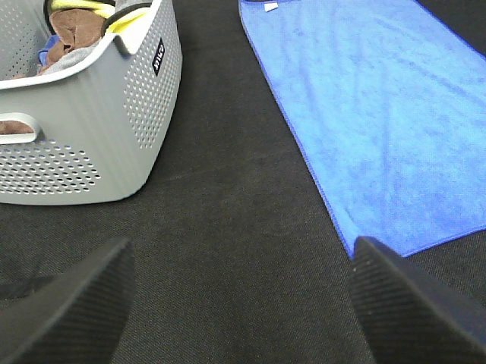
The TCP must translate sideways to align with the perforated grey basket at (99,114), by 0.122 m left.
Along the gripper's pointing direction, the perforated grey basket lies ahead of the fingertips by 0.225 m.
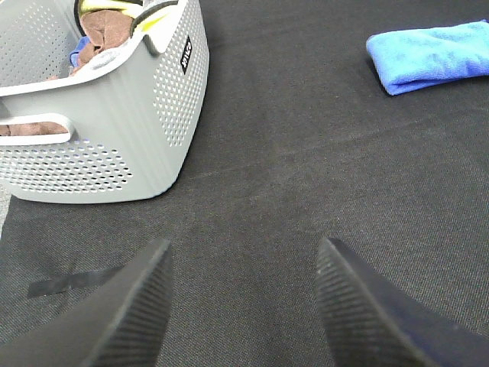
The TCP must translate sideways to align with the perforated grey basket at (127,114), by 0.099 m left.
Along the gripper's pointing direction, the perforated grey basket lies ahead of the fingertips by 0.231 m.
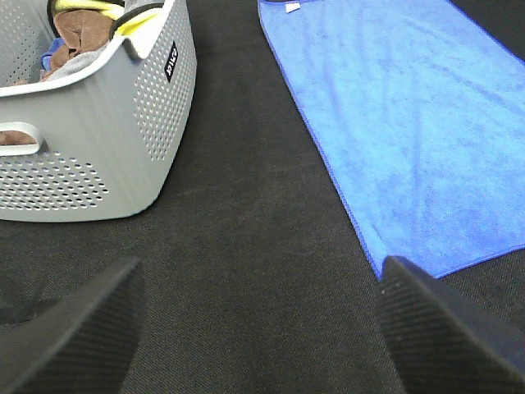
The TCP must translate sideways to align with the perforated grey basket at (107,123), by 0.122 m left.
Along the gripper's pointing direction, the perforated grey basket lies ahead of the fingertips by 0.225 m.
